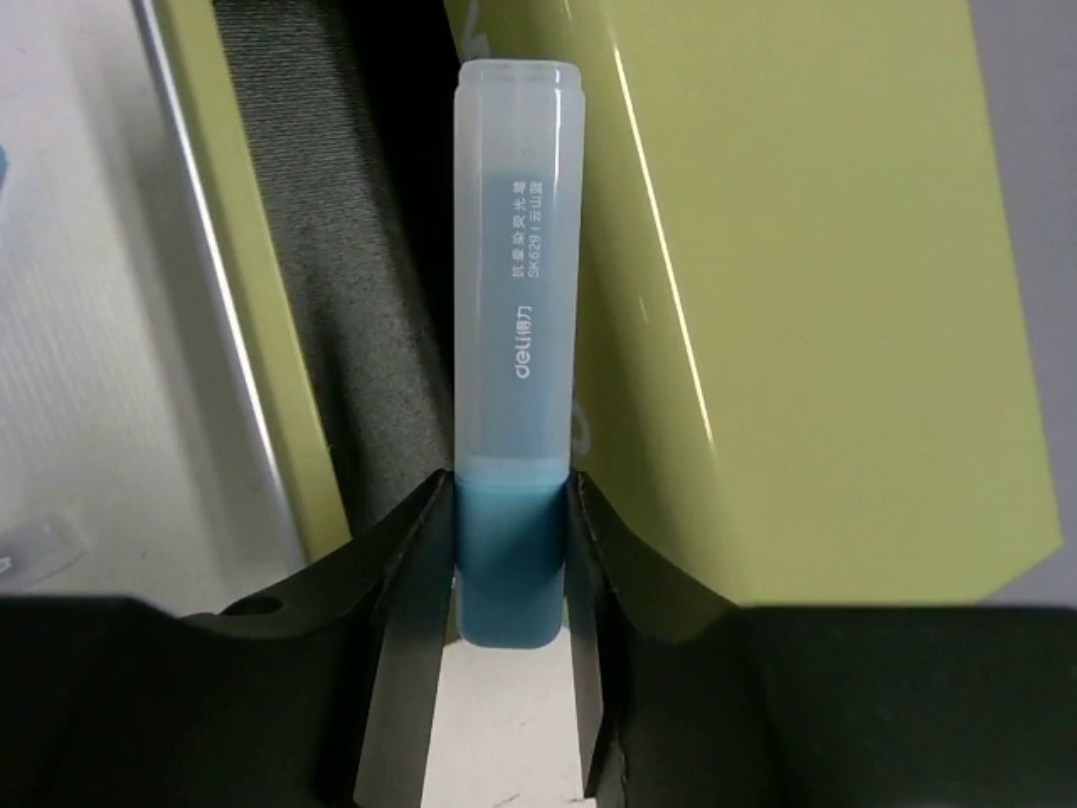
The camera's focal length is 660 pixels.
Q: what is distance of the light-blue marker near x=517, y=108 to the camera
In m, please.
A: It's roughly 0.119 m from the lens.
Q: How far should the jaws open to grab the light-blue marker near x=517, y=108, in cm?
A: I'd say 2.3 cm.
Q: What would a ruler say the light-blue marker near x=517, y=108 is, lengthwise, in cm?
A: I'd guess 11.7 cm.
